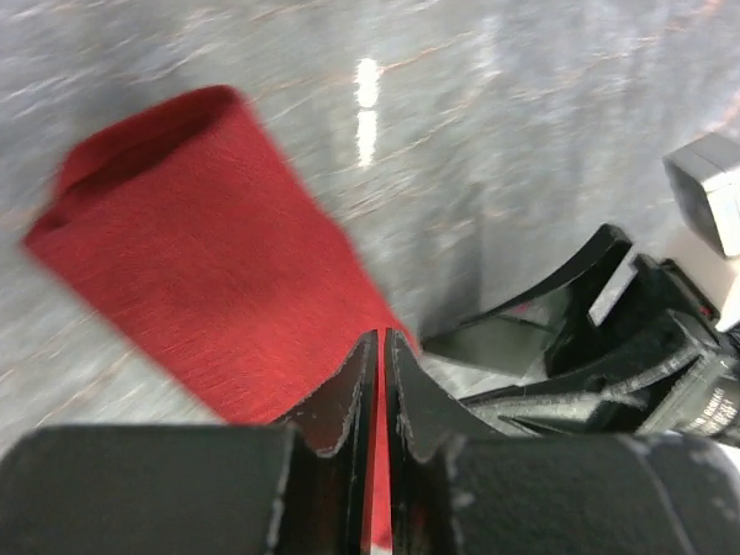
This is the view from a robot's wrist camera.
lens-to-spot at pixel <696, 167> distance: 18.8 centimetres
distance the spot at pixel <707, 141> to the spot at pixel <696, 167>: 2.1 centimetres
depth reading for the spot at pixel <380, 22>: 19.2 centimetres
range to the spot at pixel <376, 69>: 19.9 centimetres
spatial distance the spot at pixel <376, 69> to the spot at pixel <344, 281>: 9.1 centimetres
depth of the spot at pixel <538, 395>: 20.9 centimetres
the spot at pixel <706, 228> depth from viewpoint: 19.5 centimetres
distance from the spot at pixel <706, 228> to the spot at pixel <538, 395>: 9.9 centimetres
